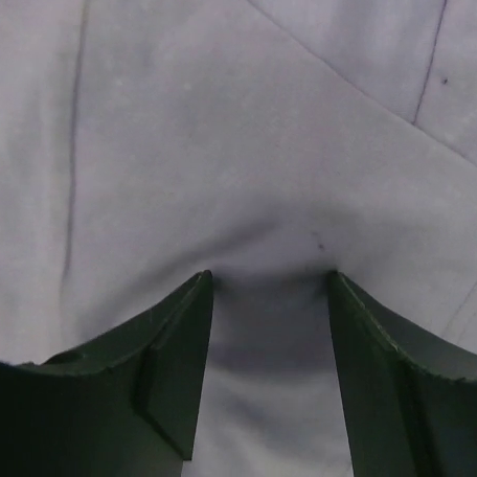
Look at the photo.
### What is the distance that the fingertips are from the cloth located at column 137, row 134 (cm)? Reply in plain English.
The gap between the jaw tips and the cloth located at column 137, row 134 is about 7.0 centimeters.

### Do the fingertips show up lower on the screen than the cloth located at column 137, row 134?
Yes.

